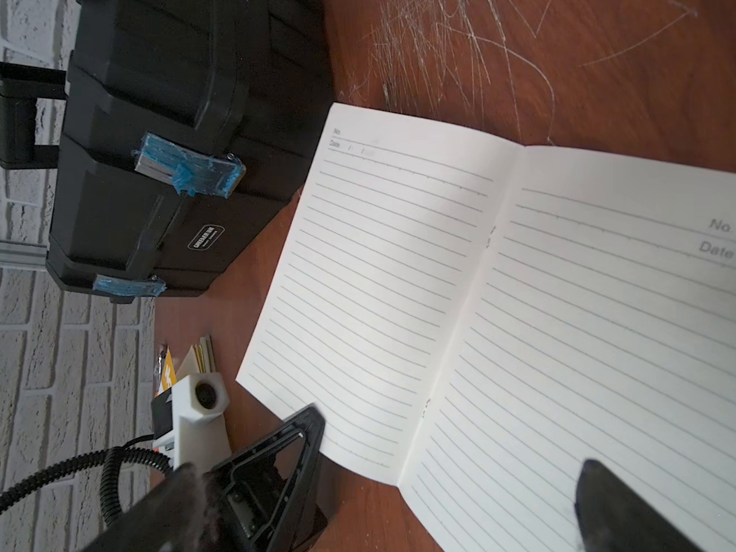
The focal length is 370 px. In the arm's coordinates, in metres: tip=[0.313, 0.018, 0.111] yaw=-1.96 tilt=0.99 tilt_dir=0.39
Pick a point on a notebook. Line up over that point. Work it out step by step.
Notebook: pixel (526, 309)
Spot straight below the gripper: (564, 426)
Error right in the image ≈ -0.014 m
Error up in the image ≈ 0.048 m
Image right, in the arm's axes = (cos(yaw), sin(yaw)) = (cos(-1.96), sin(-1.96)) = (-0.379, -0.925)
Image up, in the arm's axes = (-sin(yaw), cos(yaw)) = (0.925, -0.379)
Move = error right * image right + error up * image up = -0.014 * (-0.379, -0.925) + 0.048 * (0.925, -0.379) = (0.050, -0.005) m
Target = tip + move = (0.313, 0.018) + (0.050, -0.005) = (0.363, 0.013) m
Length of the move = sqrt(0.050^2 + (-0.005)^2) = 0.050 m
Lined up before moving (within 0.02 m)? 0.050 >= 0.02, so no
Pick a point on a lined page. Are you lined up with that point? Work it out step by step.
Lined page: pixel (407, 179)
Spot straight below the gripper: (564, 426)
Error right in the image ≈ -0.077 m
Error up in the image ≈ 0.124 m
Image right, in the arm's axes = (cos(yaw), sin(yaw)) = (cos(-1.96), sin(-1.96)) = (-0.379, -0.925)
Image up, in the arm's axes = (-sin(yaw), cos(yaw)) = (0.925, -0.379)
Move = error right * image right + error up * image up = -0.077 * (-0.379, -0.925) + 0.124 * (0.925, -0.379) = (0.144, 0.024) m
Target = tip + move = (0.313, 0.018) + (0.144, 0.024) = (0.457, 0.042) m
Length of the move = sqrt(0.144^2 + 0.024^2) = 0.146 m
Lined up (within 0.02 m)? 0.146 >= 0.02, so no
